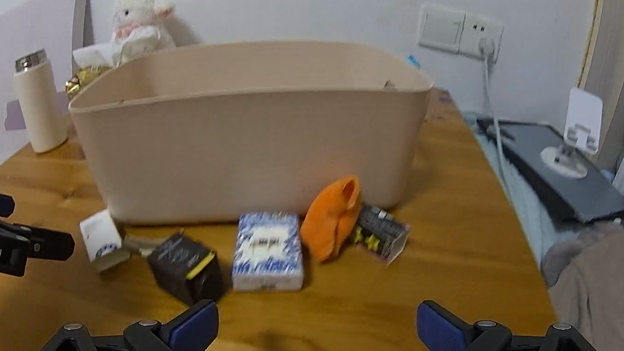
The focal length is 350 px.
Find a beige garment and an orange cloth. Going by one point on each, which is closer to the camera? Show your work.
Beige garment: pixel (601, 295), depth ≈ 35.7 cm
Orange cloth: pixel (330, 218), depth ≈ 24.5 cm
Depths: 24.5 < 35.7
Closer: orange cloth
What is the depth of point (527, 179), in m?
0.50
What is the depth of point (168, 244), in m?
0.22
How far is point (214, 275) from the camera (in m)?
0.21
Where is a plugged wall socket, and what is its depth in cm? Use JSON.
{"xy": [477, 28], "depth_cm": 56.5}
